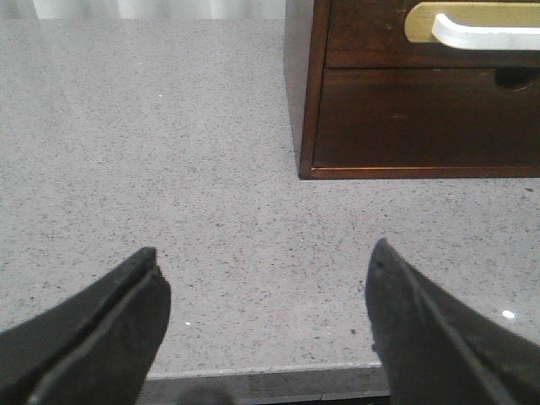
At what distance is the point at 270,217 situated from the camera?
36.7 cm

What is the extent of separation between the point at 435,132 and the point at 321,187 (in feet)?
0.374

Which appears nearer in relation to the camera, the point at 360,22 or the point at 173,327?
the point at 173,327

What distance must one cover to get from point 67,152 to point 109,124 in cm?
6.2

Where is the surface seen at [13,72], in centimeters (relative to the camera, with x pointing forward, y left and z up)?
(58.4, 36.0, 15.6)

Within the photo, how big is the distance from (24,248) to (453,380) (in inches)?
13.91

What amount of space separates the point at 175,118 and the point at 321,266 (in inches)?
10.55

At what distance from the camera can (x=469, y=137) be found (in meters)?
0.377

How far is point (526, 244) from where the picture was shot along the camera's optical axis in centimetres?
34.5

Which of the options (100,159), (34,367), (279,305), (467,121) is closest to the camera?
(34,367)

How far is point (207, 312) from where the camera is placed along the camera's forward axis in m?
0.294

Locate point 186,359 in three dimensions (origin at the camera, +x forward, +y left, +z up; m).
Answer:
(0.269, 0.055, -0.114)

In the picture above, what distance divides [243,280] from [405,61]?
0.212m

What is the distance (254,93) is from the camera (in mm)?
543

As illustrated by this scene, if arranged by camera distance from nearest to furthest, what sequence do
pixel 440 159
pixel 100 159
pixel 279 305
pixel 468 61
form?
pixel 279 305, pixel 468 61, pixel 440 159, pixel 100 159

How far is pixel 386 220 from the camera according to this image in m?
0.365

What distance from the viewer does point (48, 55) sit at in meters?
0.630

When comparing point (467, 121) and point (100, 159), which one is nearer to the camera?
point (467, 121)

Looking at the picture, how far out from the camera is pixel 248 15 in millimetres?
759

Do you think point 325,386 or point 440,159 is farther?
point 440,159

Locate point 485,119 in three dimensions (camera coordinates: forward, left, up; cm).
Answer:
(36.4, -18.7, 5.6)

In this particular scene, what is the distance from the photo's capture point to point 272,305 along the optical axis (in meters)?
0.299

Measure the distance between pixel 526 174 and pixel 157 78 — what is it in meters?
0.458
